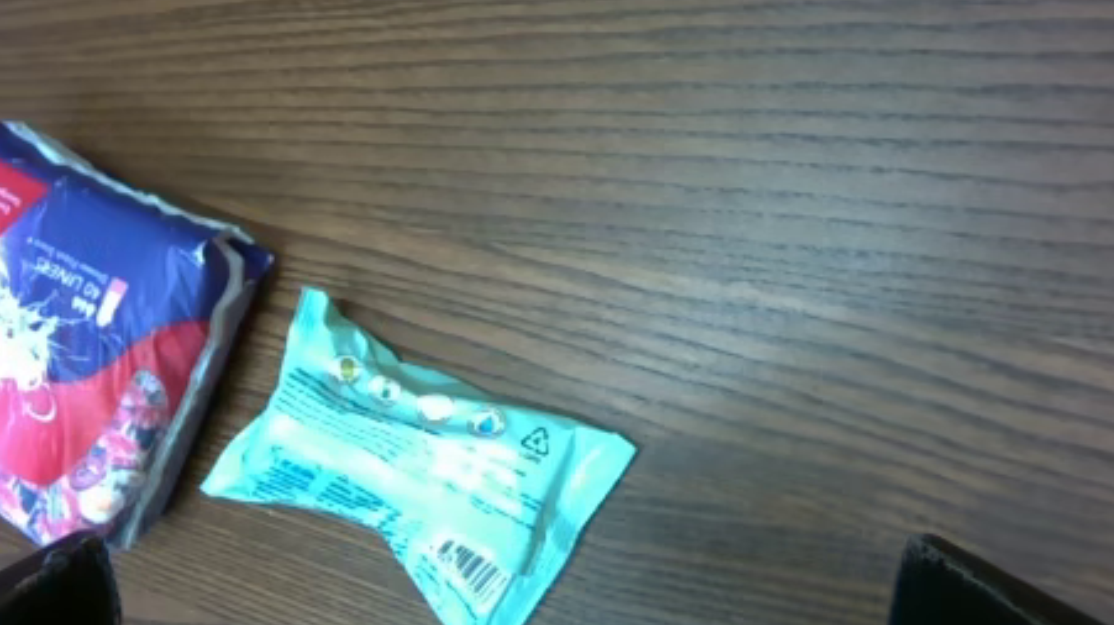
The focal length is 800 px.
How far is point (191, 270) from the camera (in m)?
0.27
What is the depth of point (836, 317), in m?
0.26
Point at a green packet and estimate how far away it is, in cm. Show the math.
Pixel: (384, 445)
Edges: (280, 382), (564, 562)
Span in pixels = sqrt((564 - 280)**2 + (562 - 382)**2) = 336 px
True span ~ 11.7 cm
Distance = focal length * true span / span in pixels = 800 * 11.7 / 336 = 27.9 cm
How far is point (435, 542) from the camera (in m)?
0.27
